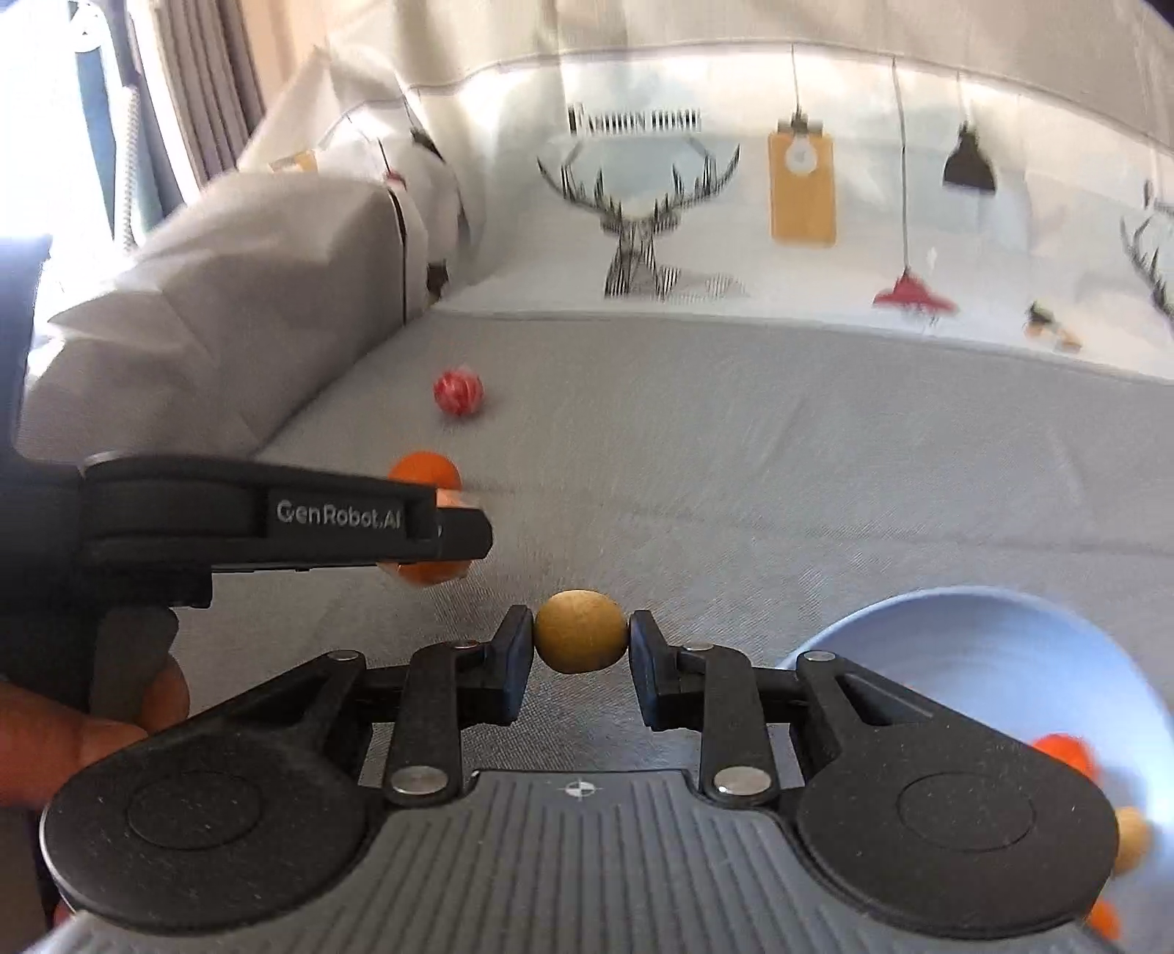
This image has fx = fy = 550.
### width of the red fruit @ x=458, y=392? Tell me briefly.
Just about 3.1 cm.

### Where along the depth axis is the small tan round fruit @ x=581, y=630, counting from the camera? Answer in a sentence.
It's roughly 12.8 cm from the lens.

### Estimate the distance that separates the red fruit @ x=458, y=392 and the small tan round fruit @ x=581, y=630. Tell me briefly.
Around 23.5 cm, point to point.

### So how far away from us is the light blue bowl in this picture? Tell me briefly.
About 16.8 cm.

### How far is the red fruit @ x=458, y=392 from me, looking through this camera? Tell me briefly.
Somewhere near 32.9 cm.

